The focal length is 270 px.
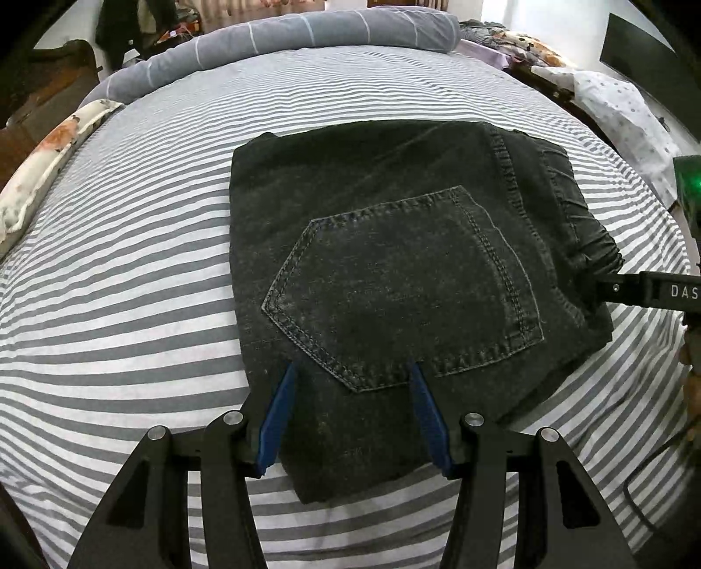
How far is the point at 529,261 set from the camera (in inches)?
5.44

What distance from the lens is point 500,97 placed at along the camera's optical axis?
393mm

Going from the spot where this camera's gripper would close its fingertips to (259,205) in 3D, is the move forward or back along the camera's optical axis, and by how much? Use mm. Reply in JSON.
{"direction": "forward", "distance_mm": 29}

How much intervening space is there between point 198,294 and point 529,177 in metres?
0.237

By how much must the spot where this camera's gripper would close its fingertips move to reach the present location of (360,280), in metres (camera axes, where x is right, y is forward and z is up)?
(0.005, 0.003, 0.042)

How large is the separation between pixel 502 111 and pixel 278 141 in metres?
0.413

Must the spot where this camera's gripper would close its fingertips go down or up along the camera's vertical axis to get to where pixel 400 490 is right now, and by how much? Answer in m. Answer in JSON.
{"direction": "down", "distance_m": 0.053}

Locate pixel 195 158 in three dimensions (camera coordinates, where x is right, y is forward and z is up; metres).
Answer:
(-0.163, 0.221, 0.143)

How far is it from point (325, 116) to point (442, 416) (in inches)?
12.40

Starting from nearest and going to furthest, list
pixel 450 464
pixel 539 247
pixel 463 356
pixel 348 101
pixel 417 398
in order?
1. pixel 450 464
2. pixel 417 398
3. pixel 463 356
4. pixel 539 247
5. pixel 348 101

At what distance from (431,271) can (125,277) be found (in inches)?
8.24

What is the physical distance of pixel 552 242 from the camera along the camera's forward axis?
0.485 feet

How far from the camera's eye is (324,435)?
104mm

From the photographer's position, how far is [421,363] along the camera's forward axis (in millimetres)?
107

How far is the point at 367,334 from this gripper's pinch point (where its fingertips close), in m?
0.021

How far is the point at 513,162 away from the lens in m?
0.154

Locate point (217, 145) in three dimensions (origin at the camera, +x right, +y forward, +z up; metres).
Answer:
(-0.145, 0.232, 0.161)

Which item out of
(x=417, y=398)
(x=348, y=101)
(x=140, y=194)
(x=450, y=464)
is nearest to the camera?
(x=450, y=464)

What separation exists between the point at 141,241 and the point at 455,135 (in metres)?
0.253

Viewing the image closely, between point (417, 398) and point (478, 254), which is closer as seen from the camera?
point (417, 398)

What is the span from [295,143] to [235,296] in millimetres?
115

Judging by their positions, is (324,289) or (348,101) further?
(348,101)

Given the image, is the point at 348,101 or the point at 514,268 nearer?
the point at 514,268

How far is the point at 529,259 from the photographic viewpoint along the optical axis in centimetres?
13.9

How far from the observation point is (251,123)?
10.13 inches

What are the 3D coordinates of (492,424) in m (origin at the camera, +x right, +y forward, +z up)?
(0.043, 0.068, -0.040)

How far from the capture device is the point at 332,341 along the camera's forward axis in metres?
0.121
